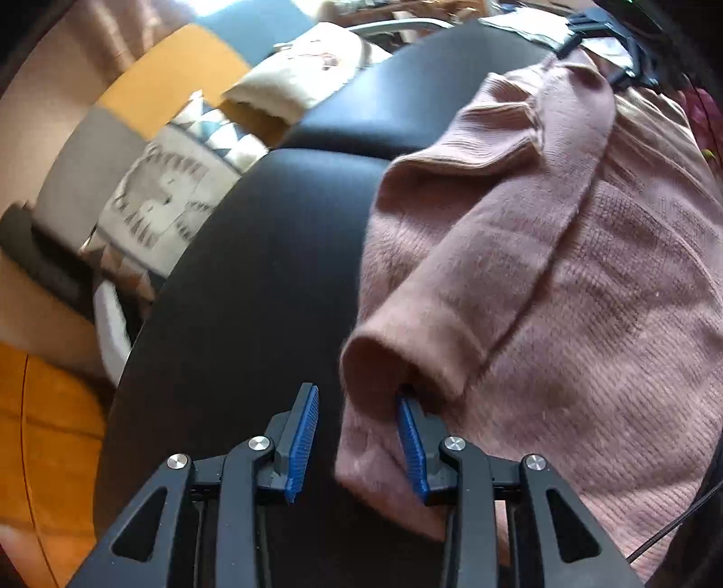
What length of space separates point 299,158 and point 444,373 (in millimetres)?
266

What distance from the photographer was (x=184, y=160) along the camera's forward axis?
500 millimetres

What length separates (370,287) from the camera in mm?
142

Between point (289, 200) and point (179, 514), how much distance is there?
24.3cm

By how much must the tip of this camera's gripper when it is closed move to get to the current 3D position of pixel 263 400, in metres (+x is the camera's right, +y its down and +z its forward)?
(-0.061, 0.021, 0.039)

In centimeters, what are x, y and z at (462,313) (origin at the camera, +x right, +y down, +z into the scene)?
(4.1, 0.0, 10.0)

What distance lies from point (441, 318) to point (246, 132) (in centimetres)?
79.0

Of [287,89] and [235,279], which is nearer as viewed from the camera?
[235,279]

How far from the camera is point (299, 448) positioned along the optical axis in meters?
0.079

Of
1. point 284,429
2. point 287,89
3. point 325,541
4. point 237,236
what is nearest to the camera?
point 284,429

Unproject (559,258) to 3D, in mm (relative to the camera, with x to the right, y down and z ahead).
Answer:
(84, -23, 90)

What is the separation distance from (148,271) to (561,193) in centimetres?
74.8

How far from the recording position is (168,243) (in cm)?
54.2

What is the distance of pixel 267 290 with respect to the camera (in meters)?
0.200

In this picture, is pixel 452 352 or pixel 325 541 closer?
pixel 452 352

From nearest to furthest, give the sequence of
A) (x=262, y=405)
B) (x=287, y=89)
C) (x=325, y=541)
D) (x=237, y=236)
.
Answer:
1. (x=325, y=541)
2. (x=262, y=405)
3. (x=237, y=236)
4. (x=287, y=89)

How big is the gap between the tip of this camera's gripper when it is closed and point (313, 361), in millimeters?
43

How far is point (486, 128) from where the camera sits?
13.6 centimetres

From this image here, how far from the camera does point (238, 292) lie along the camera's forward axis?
21.3 cm

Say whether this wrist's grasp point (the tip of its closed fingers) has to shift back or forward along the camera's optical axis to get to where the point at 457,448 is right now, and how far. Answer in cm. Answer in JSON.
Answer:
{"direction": "back", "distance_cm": 6.0}

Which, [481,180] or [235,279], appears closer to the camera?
[481,180]

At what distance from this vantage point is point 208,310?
0.223 meters

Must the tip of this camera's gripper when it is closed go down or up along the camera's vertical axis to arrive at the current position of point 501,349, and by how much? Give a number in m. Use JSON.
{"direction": "up", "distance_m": 0.021}

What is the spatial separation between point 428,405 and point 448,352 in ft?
0.085

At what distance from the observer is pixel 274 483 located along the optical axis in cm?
6.4

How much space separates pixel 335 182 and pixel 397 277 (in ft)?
0.422

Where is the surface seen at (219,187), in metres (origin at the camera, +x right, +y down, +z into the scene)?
(-0.336, -0.315, 0.571)
